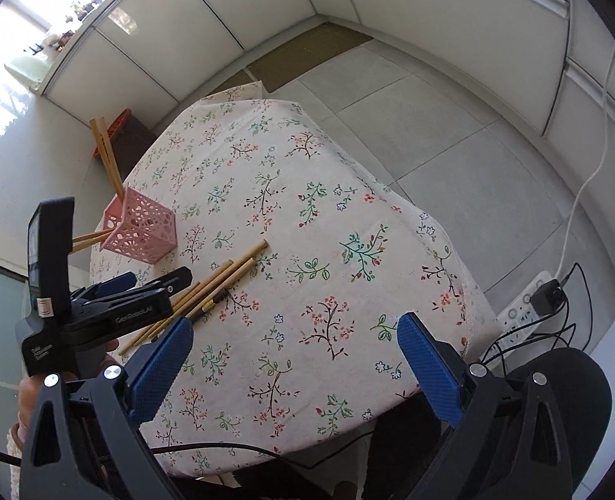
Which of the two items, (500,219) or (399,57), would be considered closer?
(500,219)

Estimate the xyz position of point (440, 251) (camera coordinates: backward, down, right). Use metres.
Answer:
(-0.230, 0.002, 0.133)

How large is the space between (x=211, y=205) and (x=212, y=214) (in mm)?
18

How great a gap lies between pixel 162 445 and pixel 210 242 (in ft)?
1.044

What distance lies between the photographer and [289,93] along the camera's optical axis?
783 millimetres

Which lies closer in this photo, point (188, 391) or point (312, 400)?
point (312, 400)

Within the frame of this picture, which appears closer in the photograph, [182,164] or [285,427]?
[285,427]

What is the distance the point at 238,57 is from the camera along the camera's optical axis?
0.932m

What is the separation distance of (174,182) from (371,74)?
2.245ft

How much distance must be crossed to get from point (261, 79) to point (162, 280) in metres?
1.034

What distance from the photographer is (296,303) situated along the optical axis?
0.244 meters

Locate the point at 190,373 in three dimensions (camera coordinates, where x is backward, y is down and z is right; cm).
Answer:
(-26.7, 15.4, -14.4)

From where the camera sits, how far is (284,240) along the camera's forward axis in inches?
10.67

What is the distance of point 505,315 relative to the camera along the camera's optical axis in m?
0.338

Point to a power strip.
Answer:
(523,305)

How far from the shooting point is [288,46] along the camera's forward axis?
0.930m

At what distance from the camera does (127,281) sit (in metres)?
0.236

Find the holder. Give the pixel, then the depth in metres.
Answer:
(140, 232), 0.291 metres

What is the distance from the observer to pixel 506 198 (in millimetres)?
412
